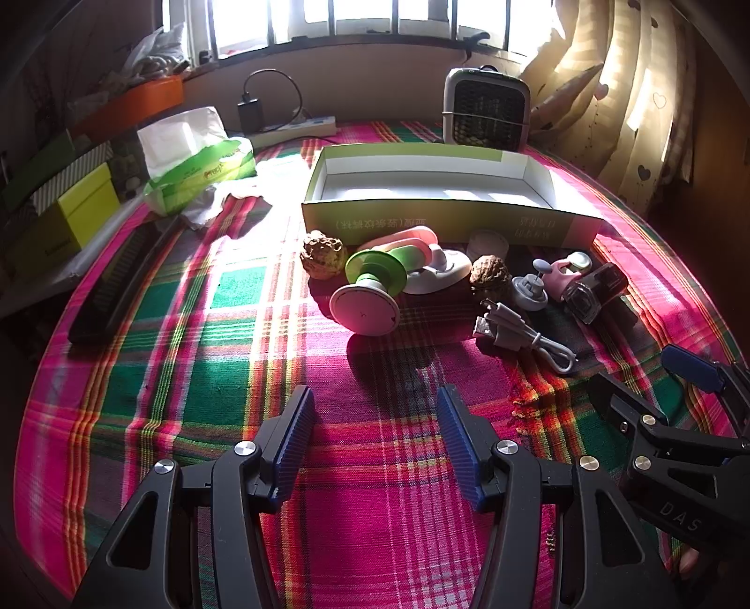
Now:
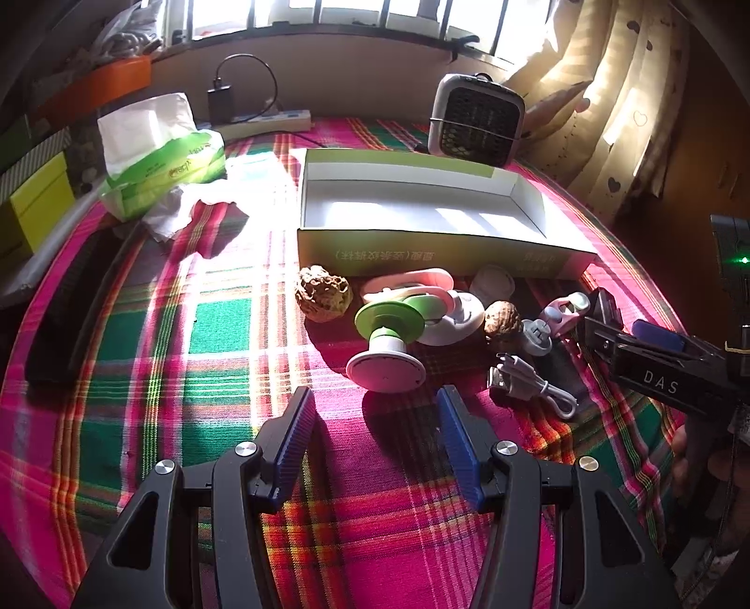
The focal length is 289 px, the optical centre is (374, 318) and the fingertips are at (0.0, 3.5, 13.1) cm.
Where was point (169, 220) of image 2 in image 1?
[204, 212]
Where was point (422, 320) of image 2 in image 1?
[403, 269]
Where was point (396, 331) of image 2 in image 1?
[378, 277]
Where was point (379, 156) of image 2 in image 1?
[392, 148]
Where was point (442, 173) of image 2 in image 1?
[452, 160]
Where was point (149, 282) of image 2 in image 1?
[184, 260]
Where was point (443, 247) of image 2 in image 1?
[434, 213]
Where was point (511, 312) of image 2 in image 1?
[494, 262]
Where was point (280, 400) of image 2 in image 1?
[276, 340]
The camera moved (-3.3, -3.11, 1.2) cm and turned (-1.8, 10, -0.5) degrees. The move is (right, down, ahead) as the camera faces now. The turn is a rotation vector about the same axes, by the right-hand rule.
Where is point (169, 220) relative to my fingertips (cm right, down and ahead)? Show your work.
In image 1: (204, 212)
Lens distortion: too large to triangulate
Depth ~ 18.8 cm
Right of the camera ~ -17.2 cm
Down from the camera ~ -8.2 cm
From the fingertips = (right, down, depth) - fingertips = (-17.2, -8.2, 18.8) - (0.0, 3.5, 13.1) = (-17.2, -11.7, 5.7) cm
Is that point where the fingertips would close? no
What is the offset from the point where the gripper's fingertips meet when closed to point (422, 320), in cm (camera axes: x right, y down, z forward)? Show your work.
In image 1: (403, 269)
Lens distortion: small
With the camera's turn undone = (403, 269) rotated by (1.8, -10, 0.5) degrees = (353, 260)
Parallax in x = 353 - 422 = -69 px
Pixels from centre = 353 - 374 = -21 px
Depth = (focal length * move right - pixels from centre * move ahead) / parallax = (289 * (-3.3) - (-21) * 1.2) / (-69) = (-953.7 - (-25.2)) / (-69) = -928.5 / (-69) = 13.5 cm
Right of the camera = (x - centre x) * depth / focal length = (422 - 374) * 13.5 / 289 = 2.2 cm
Down from the camera = (y - centre y) * depth / focal length = (320 - 318) * 13.5 / 289 = 0.1 cm
From the fingertips = (right, down, depth) - fingertips = (2.2, 0.1, 13.5) - (0.0, 3.5, 13.1) = (2.2, -3.4, 0.4) cm
Is that point where the fingertips would close? no
